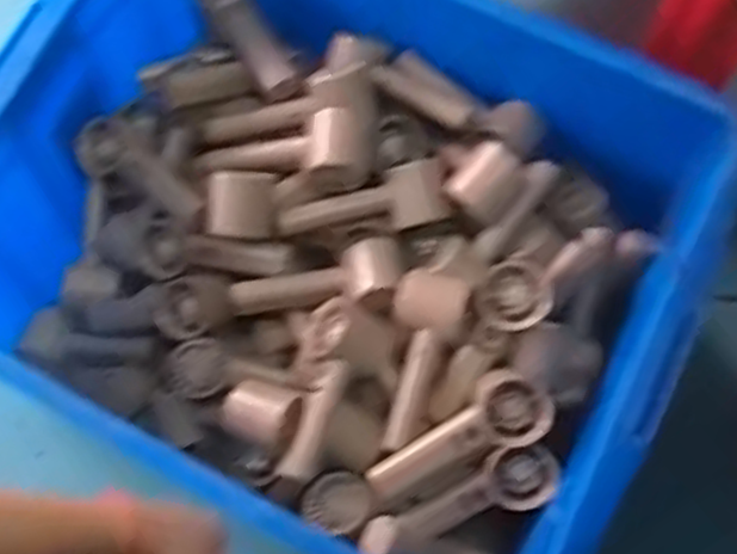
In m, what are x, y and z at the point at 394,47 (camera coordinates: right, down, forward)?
(0.025, -0.226, 0.901)

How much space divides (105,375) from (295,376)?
0.711 feet

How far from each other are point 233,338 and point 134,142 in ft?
0.719

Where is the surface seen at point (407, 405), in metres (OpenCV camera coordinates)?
(0.033, 0.111, 0.780)

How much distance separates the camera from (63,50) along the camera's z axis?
0.780 m

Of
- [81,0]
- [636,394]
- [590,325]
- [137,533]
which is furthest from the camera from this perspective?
[590,325]

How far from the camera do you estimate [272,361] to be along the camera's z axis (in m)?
0.859

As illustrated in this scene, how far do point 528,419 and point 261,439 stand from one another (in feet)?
0.733

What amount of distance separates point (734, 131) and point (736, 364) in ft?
1.102

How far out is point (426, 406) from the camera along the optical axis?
786 millimetres

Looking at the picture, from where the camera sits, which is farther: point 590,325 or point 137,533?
point 590,325

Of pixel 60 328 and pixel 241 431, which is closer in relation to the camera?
pixel 241 431

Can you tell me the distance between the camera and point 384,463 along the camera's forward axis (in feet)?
2.483

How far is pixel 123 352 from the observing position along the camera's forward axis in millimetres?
898

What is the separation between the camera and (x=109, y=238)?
912 mm

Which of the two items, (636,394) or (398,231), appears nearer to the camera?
(636,394)

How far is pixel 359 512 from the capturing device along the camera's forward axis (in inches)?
30.01

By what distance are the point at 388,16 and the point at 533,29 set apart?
0.465 feet

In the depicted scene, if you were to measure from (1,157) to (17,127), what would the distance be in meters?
0.029

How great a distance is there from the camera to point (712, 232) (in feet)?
2.368

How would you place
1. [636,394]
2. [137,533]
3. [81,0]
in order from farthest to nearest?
[81,0] → [636,394] → [137,533]

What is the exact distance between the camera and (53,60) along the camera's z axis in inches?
30.47

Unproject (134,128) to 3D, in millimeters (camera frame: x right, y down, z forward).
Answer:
(-243, -154, 930)
